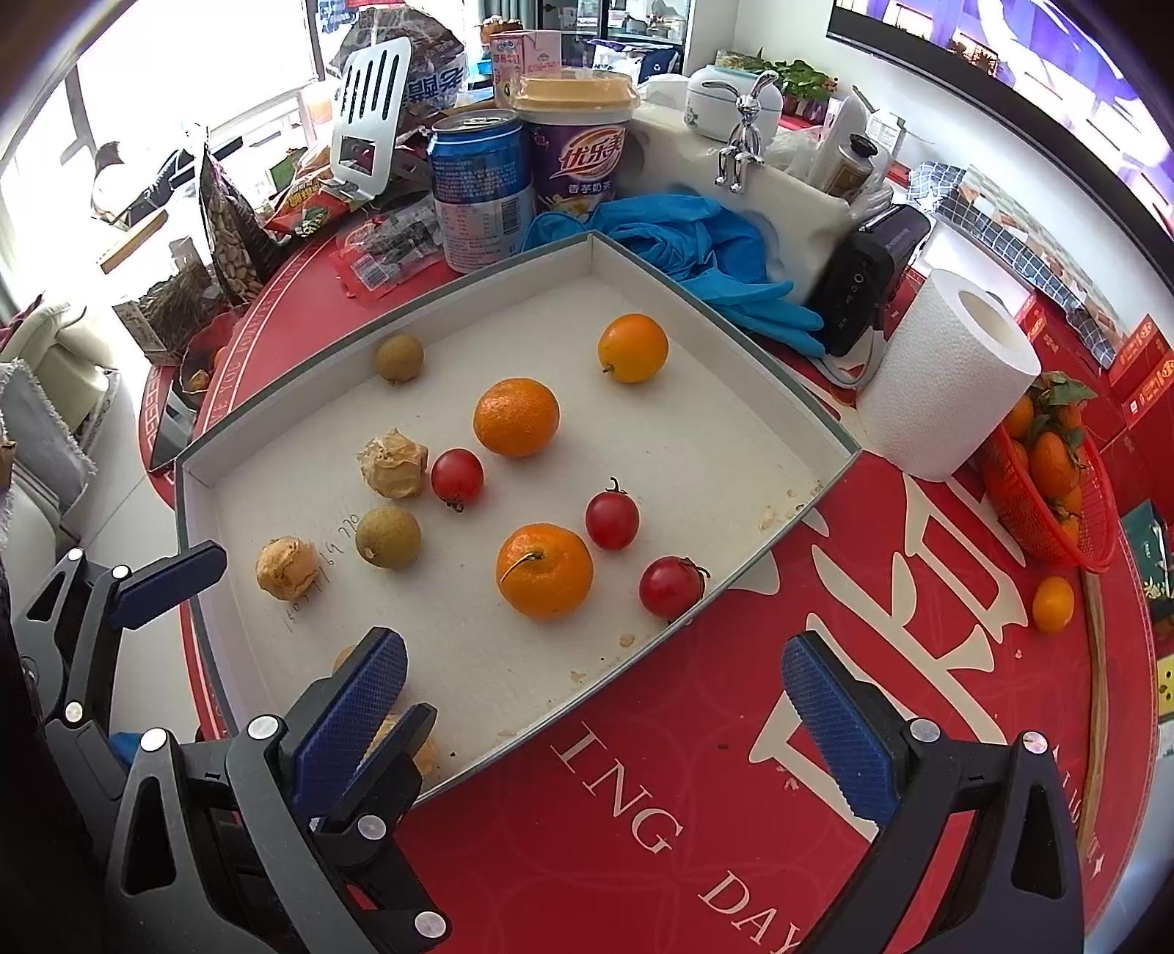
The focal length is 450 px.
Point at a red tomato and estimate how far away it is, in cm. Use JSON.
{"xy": [613, 514], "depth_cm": 18.0}
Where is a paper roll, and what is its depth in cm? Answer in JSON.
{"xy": [955, 365], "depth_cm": 15.6}
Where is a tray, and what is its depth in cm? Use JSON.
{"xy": [723, 448], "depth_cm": 21.9}
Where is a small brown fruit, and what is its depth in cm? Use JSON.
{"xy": [389, 531], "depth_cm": 16.7}
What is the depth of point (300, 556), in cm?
16.5
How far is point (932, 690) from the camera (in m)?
0.163
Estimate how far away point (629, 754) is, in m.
0.155
